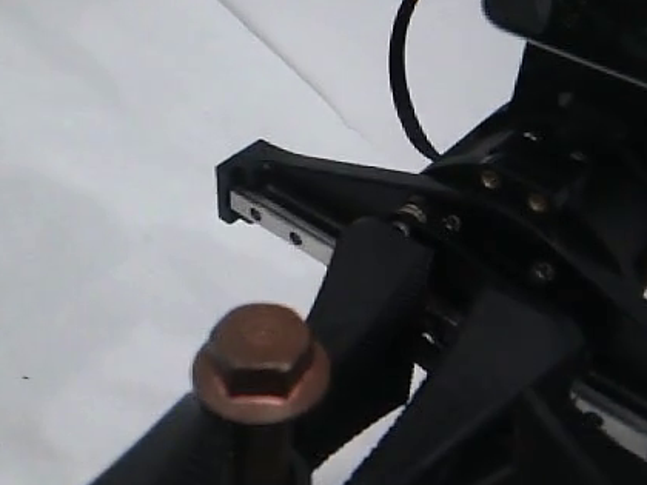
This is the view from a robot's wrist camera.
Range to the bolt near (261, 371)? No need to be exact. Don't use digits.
Ten centimetres.
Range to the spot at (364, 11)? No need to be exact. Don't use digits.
Eighty centimetres.
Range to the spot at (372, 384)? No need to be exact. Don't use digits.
Seventeen centimetres.
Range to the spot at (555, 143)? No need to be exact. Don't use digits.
Twenty centimetres.
